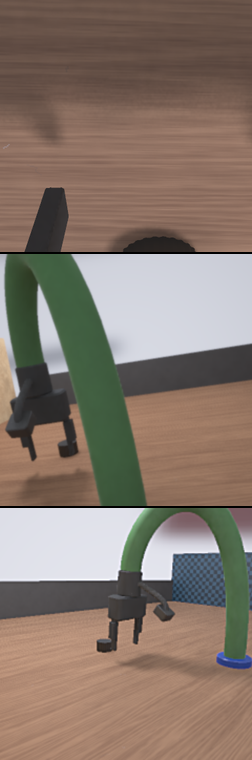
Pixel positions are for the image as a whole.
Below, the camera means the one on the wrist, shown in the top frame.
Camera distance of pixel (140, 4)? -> 127 millimetres
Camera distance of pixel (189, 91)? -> 147 millimetres
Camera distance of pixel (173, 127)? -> 157 millimetres
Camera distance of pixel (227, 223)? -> 193 millimetres
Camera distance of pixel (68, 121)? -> 159 millimetres
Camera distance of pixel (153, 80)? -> 144 millimetres
